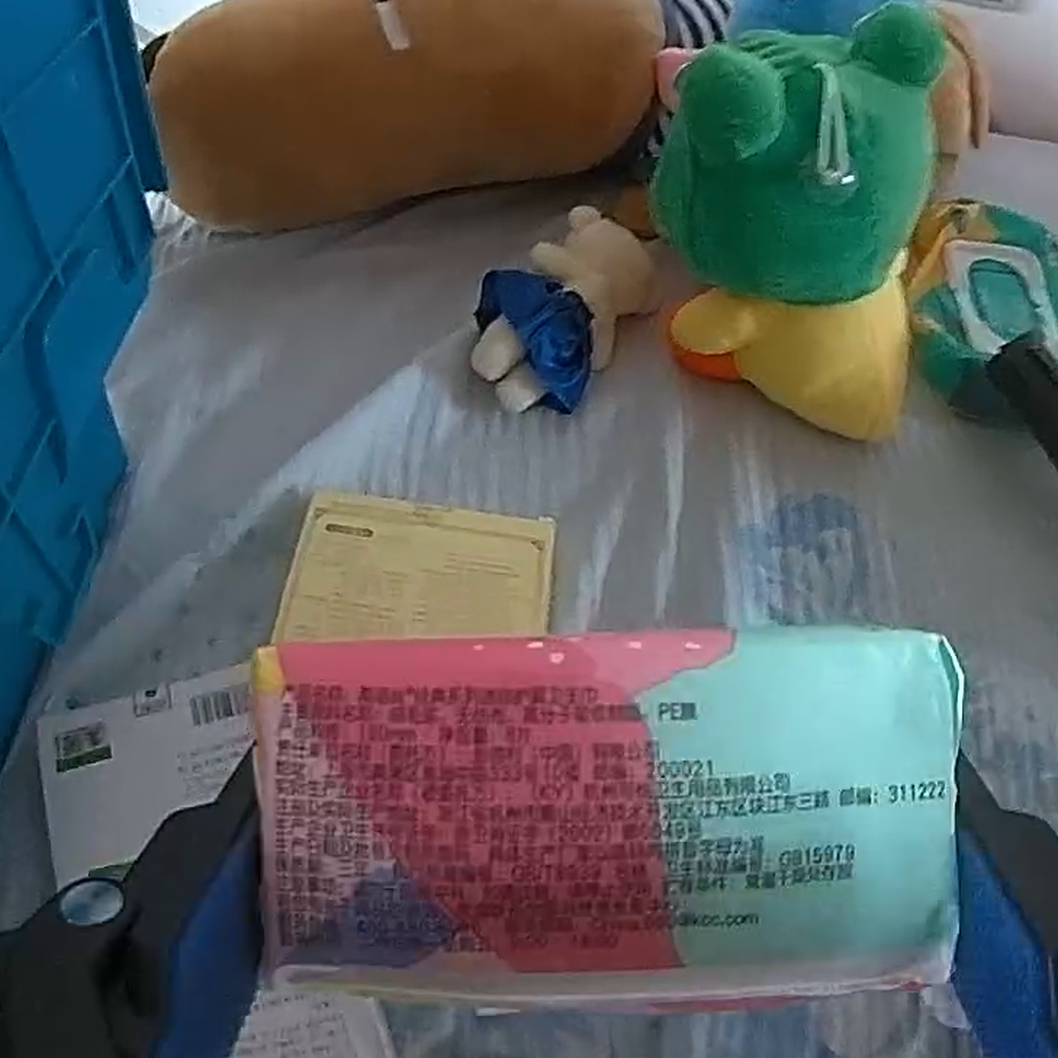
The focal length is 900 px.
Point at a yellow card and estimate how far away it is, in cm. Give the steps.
Pixel: (379, 571)
Endpoints: (290, 566), (552, 566)
Size in the image = 552 - 290 = 262 px
True size ~ 10.3 cm
Distance = focal length * true size / size in the image = 900 * 10.3 / 262 = 35.4 cm
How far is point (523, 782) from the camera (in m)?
0.091
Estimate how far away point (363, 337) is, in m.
0.433
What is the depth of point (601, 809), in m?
0.090
